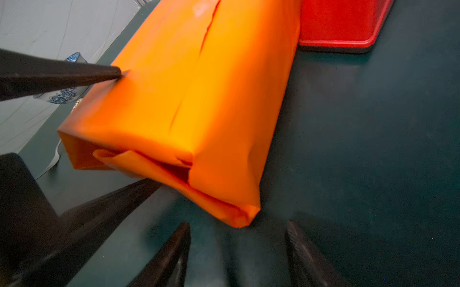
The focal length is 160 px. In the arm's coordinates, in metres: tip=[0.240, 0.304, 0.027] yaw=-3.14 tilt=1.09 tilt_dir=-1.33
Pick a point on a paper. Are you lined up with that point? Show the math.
Paper: pixel (174, 86)
Going straight down, the gripper lands at: (247, 232)
Gap right in the image: about -0.008 m
Gap up in the image: about 0.058 m
Image right, in the arm's axes = (cos(yaw), sin(yaw)) = (cos(-3.14), sin(-3.14)) = (-1.000, -0.002)
Image up, in the arm's axes = (-sin(yaw), cos(yaw)) = (0.002, -1.000)
Move = gap right * image right + gap up * image up = -0.008 * (-1.000, -0.002) + 0.058 * (0.002, -1.000) = (0.008, -0.058) m
Goal = tip + move = (0.240, 0.304) + (0.008, -0.058) = (0.248, 0.246) m
Distance to move = sqrt(0.008^2 + (-0.058)^2) = 0.059 m
Lined up (within 0.02 m)? 0.059 >= 0.02, so no
